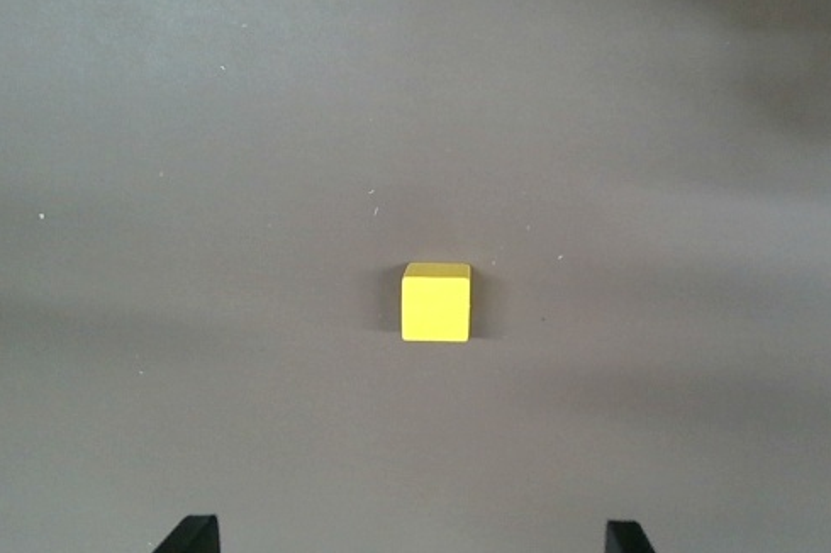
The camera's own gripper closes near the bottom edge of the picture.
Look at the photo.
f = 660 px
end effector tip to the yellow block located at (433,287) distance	32.1 centimetres.
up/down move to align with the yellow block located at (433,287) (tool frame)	Up by 3.0 centimetres.
